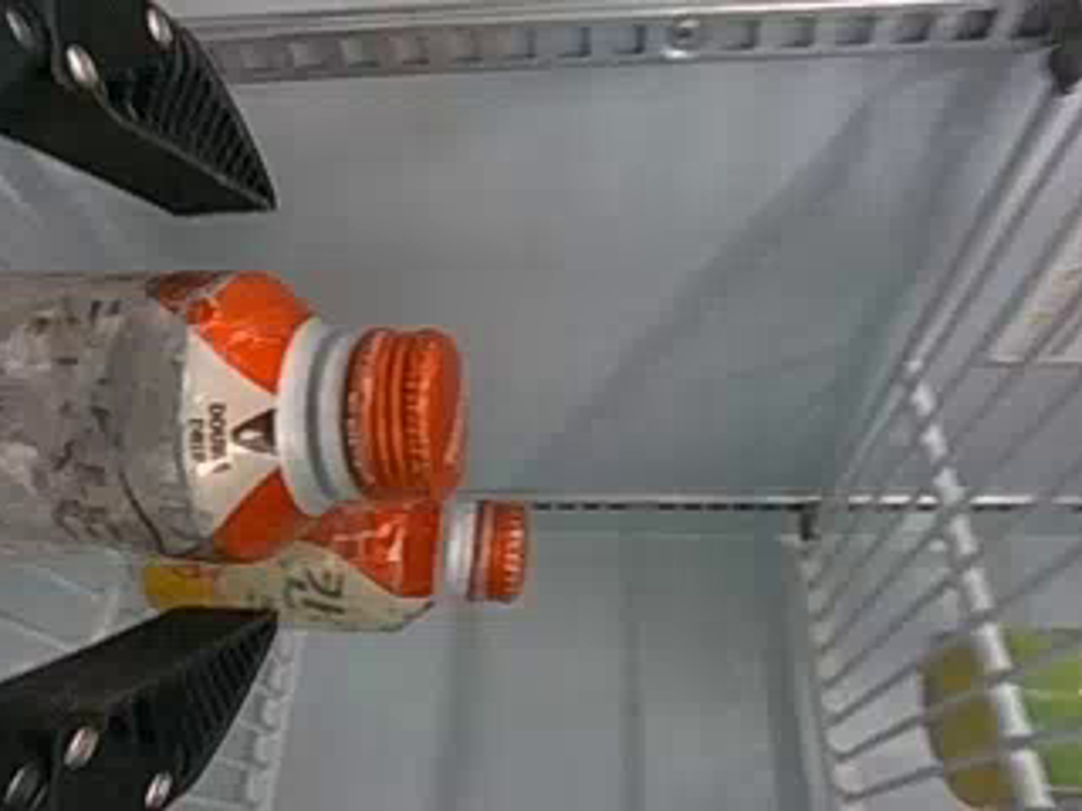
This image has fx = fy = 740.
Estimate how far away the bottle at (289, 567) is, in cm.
24.6
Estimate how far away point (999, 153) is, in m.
0.213
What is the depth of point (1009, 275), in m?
0.254
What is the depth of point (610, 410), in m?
0.339
